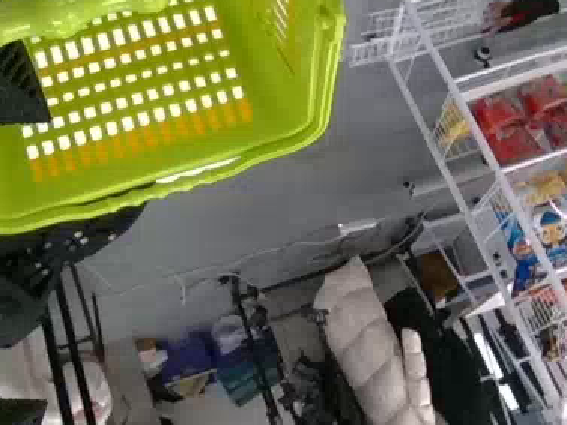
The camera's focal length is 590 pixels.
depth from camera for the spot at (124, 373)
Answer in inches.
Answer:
145.9 in
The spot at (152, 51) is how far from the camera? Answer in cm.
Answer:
46.1 cm
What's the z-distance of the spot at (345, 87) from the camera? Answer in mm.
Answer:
2182 mm
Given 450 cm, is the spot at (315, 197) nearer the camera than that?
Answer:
Yes
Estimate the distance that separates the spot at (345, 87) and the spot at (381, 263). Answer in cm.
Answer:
208.1 cm
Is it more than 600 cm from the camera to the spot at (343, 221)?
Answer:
No
